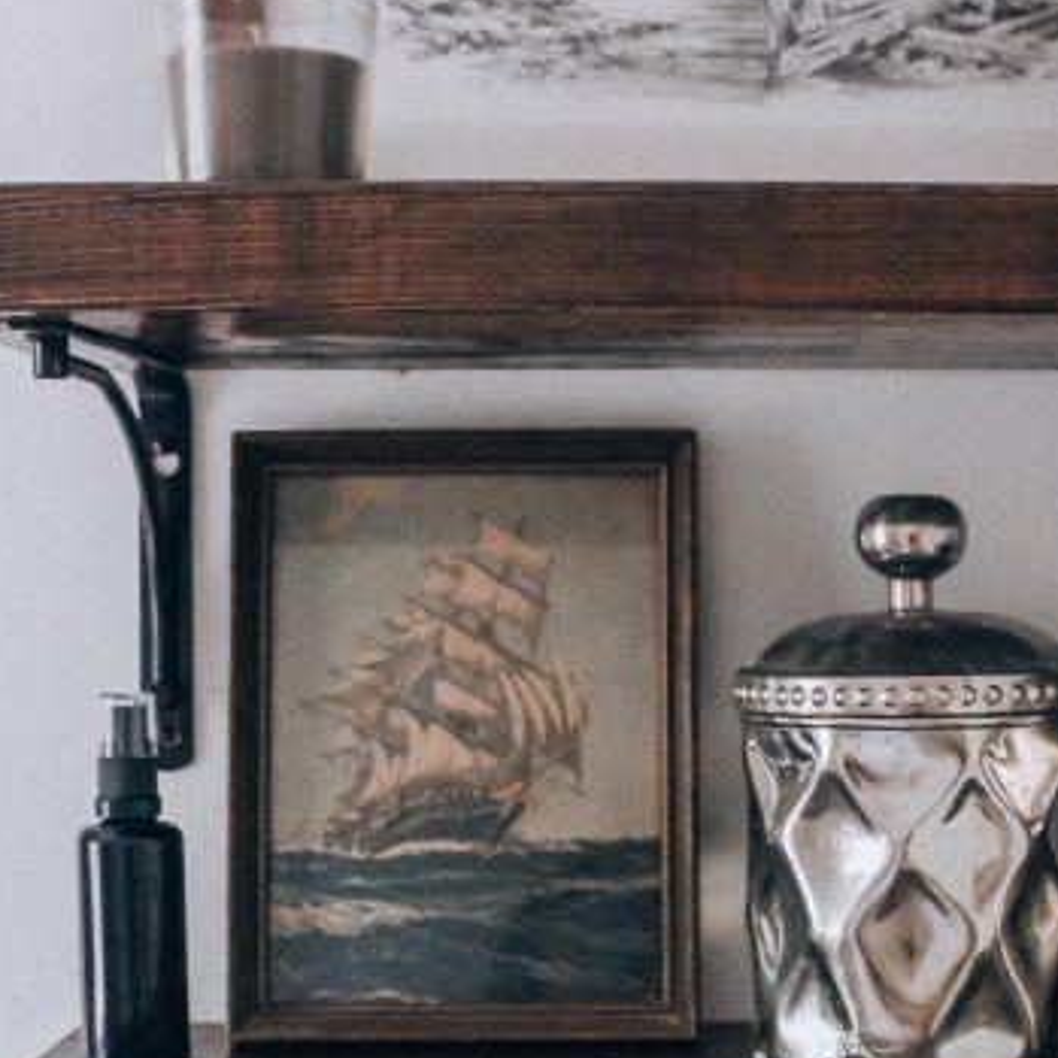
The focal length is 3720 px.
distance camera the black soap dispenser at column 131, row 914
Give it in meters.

1.47

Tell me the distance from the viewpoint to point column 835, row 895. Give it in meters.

1.45

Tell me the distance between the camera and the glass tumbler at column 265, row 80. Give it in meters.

1.41

